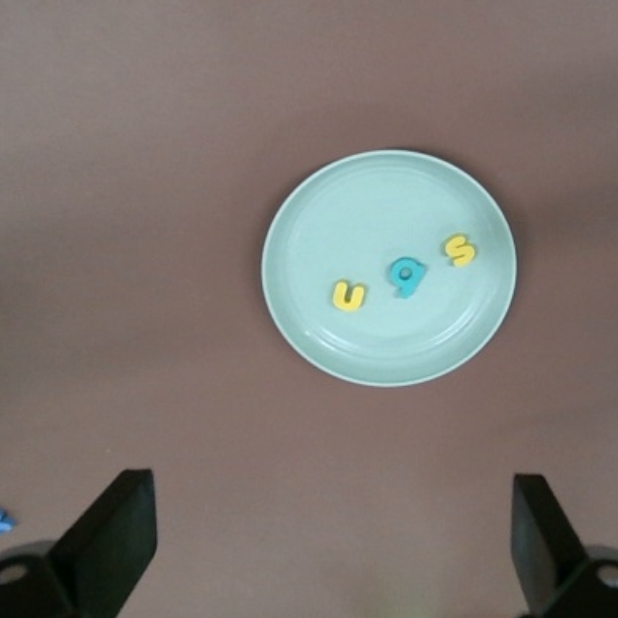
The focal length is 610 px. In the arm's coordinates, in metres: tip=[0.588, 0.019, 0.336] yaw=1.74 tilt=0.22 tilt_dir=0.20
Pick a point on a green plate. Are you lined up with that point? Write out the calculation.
Green plate: at (373, 207)
Where the gripper would land: (357, 202)
Gap right in the image ≈ 0.012 m
Gap up in the image ≈ -0.005 m
Image right, in the arm's axes = (cos(yaw), sin(yaw)) = (cos(1.74), sin(1.74)) = (-0.168, 0.986)
Image up, in the arm's axes = (-sin(yaw), cos(yaw)) = (-0.986, -0.168)
Move = gap right × image right + gap up × image up = 0.012 × (-0.168, 0.986) + (-0.005) × (-0.986, -0.168) = (0.003, 0.013) m
Goal = tip + move = (0.588, 0.019) + (0.003, 0.013) = (0.591, 0.032) m
Length of the move = √(0.003² + 0.013²) = 0.013 m
Lined up (within 0.02 m)? 0.013 < 0.02, so yes
